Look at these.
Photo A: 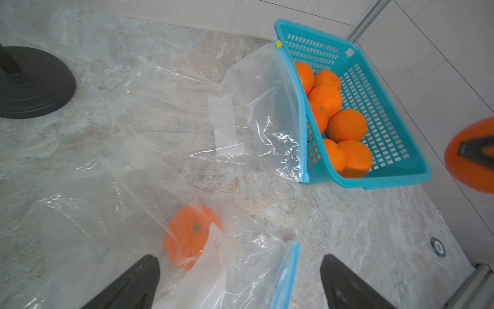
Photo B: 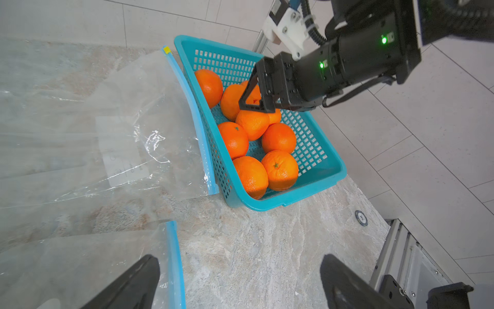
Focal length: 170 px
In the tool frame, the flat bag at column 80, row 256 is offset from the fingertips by 0.188m left, 0.097m down and 0.068m forward.
